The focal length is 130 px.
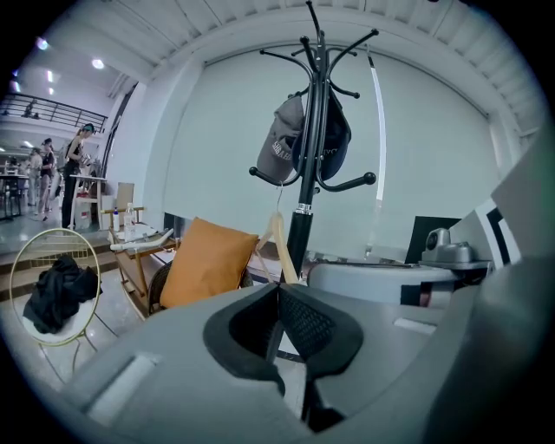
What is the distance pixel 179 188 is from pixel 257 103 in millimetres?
957

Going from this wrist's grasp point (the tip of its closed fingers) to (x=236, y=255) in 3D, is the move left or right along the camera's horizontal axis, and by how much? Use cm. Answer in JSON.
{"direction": "left", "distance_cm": 18.9}

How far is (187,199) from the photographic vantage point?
38.49 inches

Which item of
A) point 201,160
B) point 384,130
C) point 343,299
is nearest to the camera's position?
point 343,299

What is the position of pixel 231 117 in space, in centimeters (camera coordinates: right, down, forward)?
(-35.1, -80.9, 84.3)

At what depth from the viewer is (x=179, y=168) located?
3.247 feet

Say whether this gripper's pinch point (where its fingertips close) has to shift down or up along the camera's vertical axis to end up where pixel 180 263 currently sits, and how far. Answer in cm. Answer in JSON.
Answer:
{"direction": "down", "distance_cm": 15.4}

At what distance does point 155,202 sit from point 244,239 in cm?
113.7

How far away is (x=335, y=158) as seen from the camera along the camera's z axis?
29.3cm

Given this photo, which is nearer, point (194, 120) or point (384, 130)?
point (384, 130)

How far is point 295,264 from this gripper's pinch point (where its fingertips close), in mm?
199

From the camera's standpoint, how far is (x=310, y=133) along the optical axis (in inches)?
10.86

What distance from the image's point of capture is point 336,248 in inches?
28.16

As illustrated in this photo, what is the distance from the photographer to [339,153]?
286 mm

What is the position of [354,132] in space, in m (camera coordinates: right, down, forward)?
(0.474, -0.541, 0.644)

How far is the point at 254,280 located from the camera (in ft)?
3.115

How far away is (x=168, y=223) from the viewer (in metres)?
1.178

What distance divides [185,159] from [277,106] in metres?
0.894

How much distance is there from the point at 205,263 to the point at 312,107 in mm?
684

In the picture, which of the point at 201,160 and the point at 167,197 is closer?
the point at 201,160

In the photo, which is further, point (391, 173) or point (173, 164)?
point (173, 164)

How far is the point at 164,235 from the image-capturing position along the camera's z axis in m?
0.667

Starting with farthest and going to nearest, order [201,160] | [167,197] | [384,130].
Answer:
[167,197]
[201,160]
[384,130]

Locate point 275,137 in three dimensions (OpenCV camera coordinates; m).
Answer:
(-0.004, -0.225, 0.320)

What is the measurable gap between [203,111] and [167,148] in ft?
1.640

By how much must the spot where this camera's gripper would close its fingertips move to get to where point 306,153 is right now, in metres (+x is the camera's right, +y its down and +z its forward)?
(0.062, -0.209, 0.174)

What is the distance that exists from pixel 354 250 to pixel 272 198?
1.902 feet
